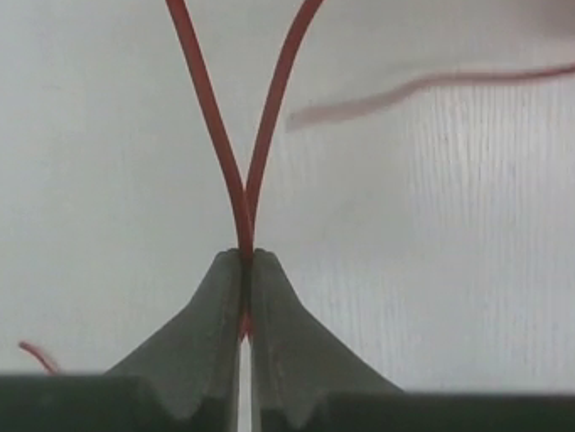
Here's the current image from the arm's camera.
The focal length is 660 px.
1. The point at (257,95) — depth?
About 34.5 cm
2. Check: the point at (370,331) nearer than 50 cm to camera?
Yes
3. Give me the range from the camera to the point at (44,144).
About 36.4 cm
4. Find the real distance, not the image one, between the point at (302,142) and the point at (118,161).
About 10.3 cm
5. Find the distance between the point at (118,161) and the camera.
About 36.1 cm
